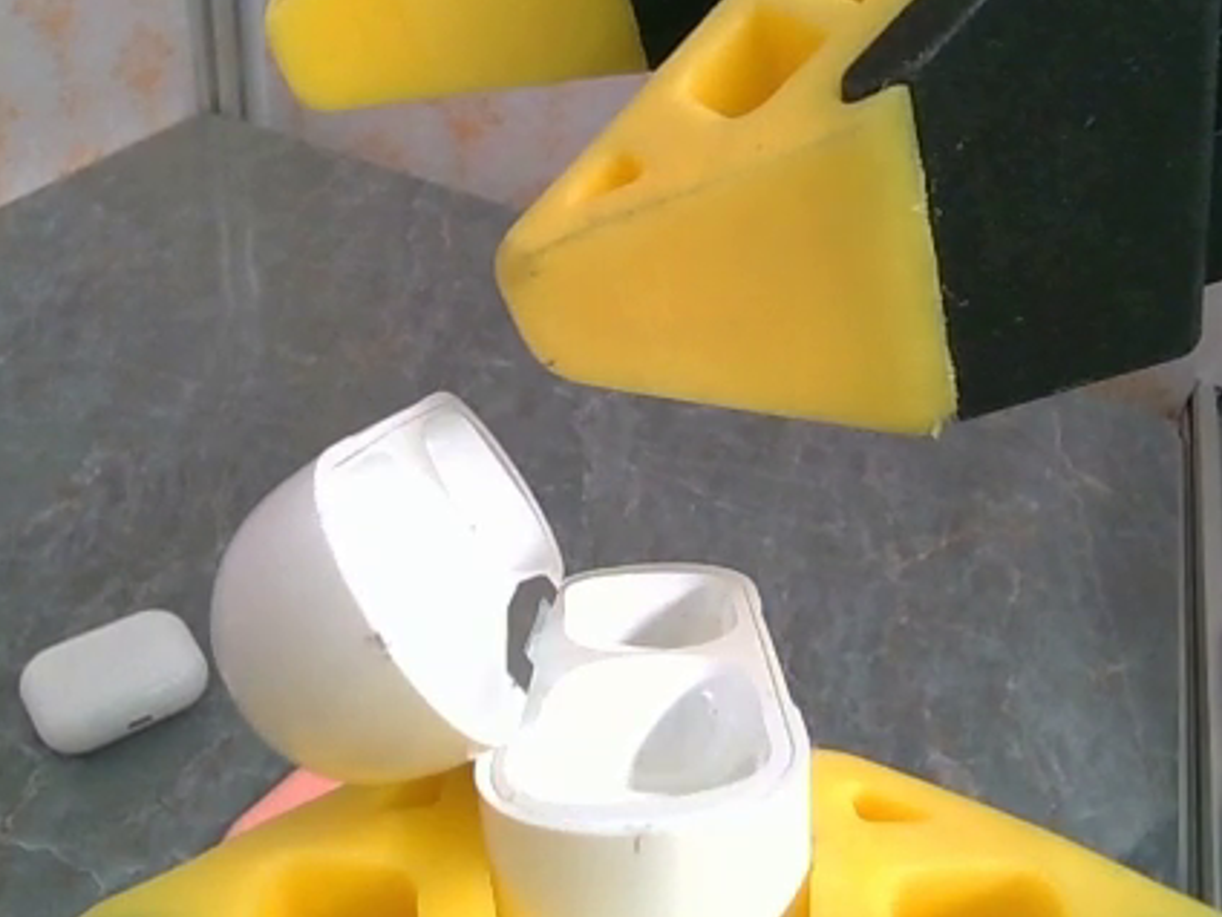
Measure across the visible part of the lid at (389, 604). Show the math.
Physical size ≈ 2.0 cm
Edge pixels: (294, 473), (490, 743)
Size in the image = √((490 − 294)² + (743 − 473)²) = 334 px
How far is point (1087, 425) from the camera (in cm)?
66.2
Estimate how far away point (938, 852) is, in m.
0.071
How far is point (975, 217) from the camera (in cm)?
8.9
